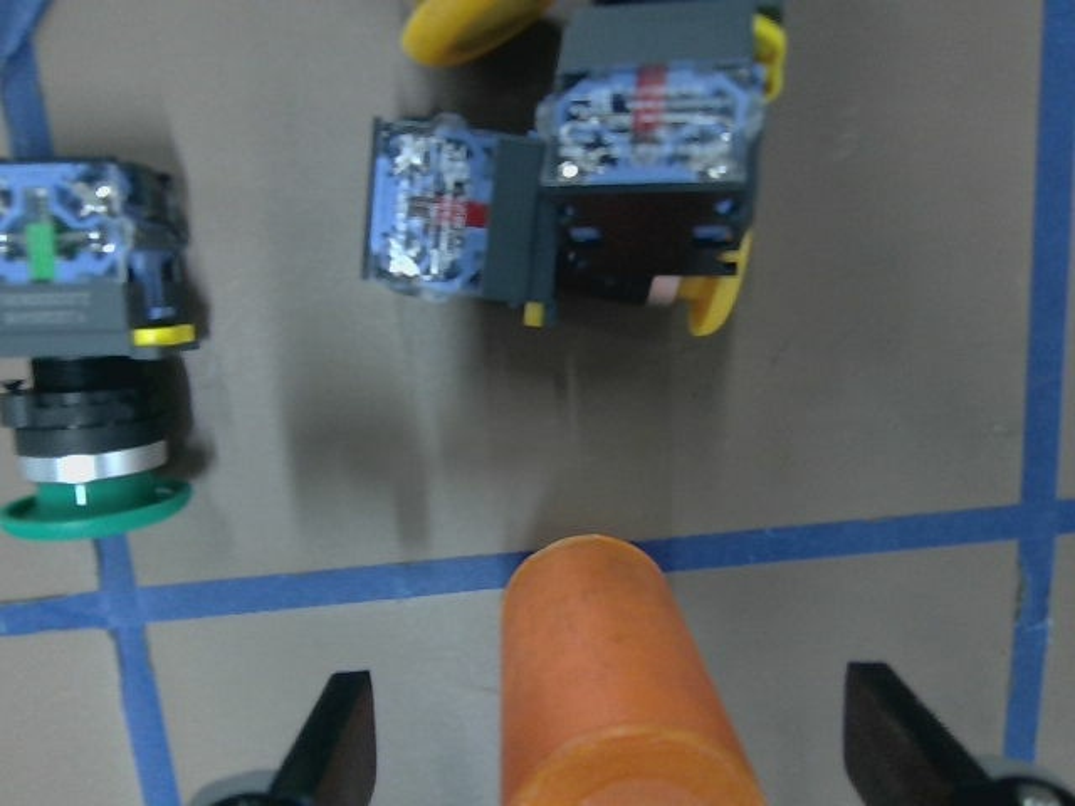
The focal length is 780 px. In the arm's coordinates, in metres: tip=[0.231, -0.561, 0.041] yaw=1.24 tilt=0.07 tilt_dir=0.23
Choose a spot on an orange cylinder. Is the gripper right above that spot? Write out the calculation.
Orange cylinder: at (613, 721)
Where the gripper would land: (602, 685)
Offset right in the image ≈ -0.001 m
Offset up in the image ≈ 0.010 m, after correcting for the viewing angle (in raw pixels, the point is below the landing spot)
Image right, in the arm's axes = (cos(yaw), sin(yaw)) = (cos(1.24), sin(1.24)) = (0.325, 0.946)
Image up, in the arm's axes = (-sin(yaw), cos(yaw)) = (-0.946, 0.325)
Move = offset right * image right + offset up * image up = -0.001 * (0.325, 0.946) + 0.010 * (-0.946, 0.325) = (-0.010, 0.002) m
New position = tip + move = (0.231, -0.561) + (-0.010, 0.002) = (0.221, -0.559) m
Length of the move = sqrt((-0.010)^2 + 0.002^2) = 0.010 m
Lined up (within 0.02 m)? 0.010 < 0.02, so yes
